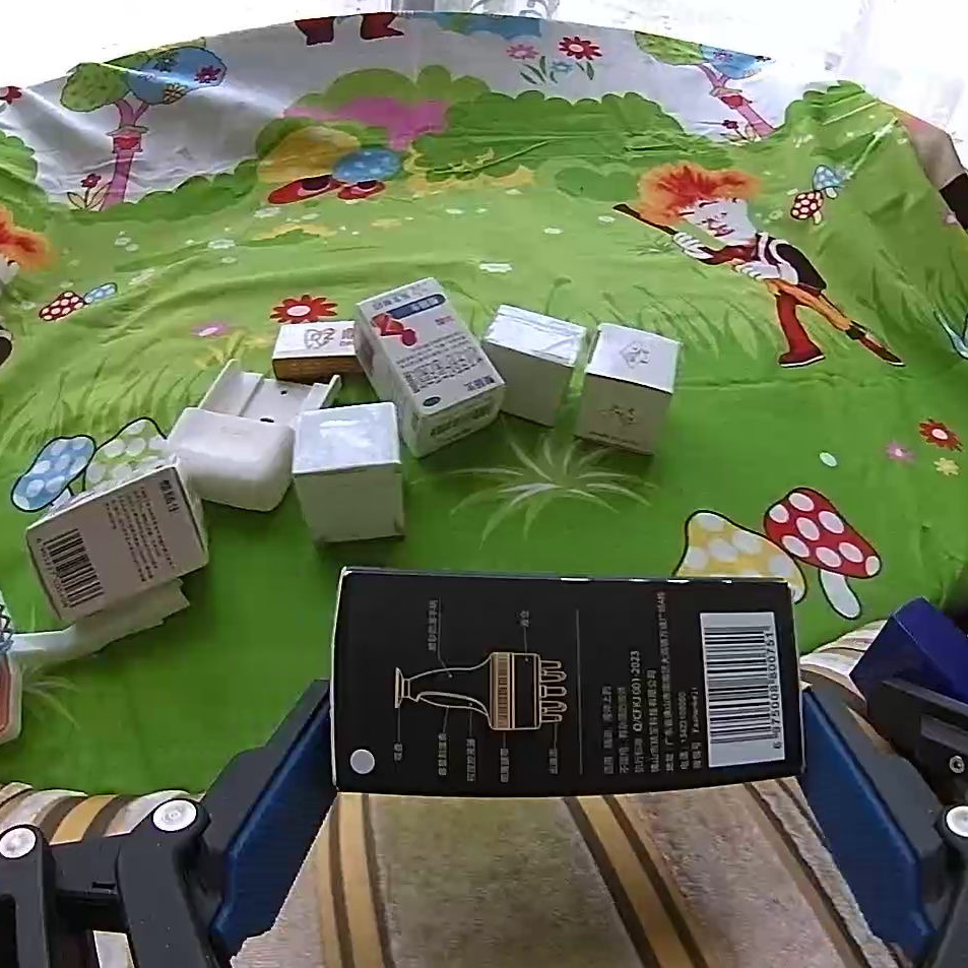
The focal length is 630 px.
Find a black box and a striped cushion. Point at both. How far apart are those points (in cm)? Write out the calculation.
Black box: pixel (571, 686), depth: about 10.0 cm
Striped cushion: pixel (479, 932), depth: about 11.5 cm
Gap across the image: about 6.7 cm
Depth gap = 11.5 - 10.0 = 1.5 cm
Distance = sqrt(gap across the image^2 + depth gap^2) = sqrt(6.7^2 + 1.5^2) = 6.9 cm
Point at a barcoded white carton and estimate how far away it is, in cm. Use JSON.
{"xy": [119, 536], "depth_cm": 18.2}
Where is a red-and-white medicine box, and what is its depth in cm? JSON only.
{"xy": [429, 364], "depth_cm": 25.4}
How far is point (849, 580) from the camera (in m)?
0.274
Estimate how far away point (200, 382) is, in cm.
28.7
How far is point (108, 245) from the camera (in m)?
0.348
